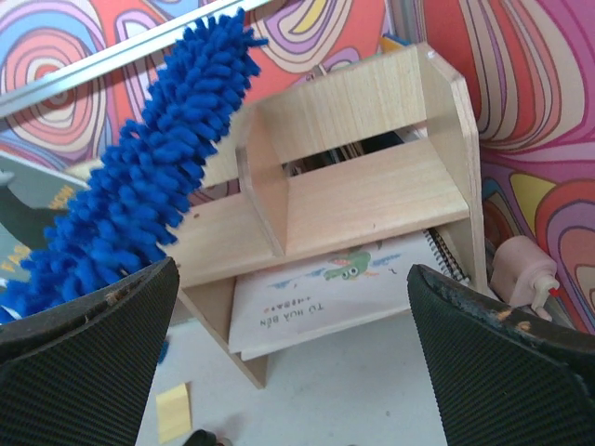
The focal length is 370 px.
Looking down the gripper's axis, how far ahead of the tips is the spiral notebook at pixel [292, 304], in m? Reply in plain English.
Depth-wise, along the approach, the spiral notebook at pixel [292, 304] lies in front of the fingers by 0.144 meters.
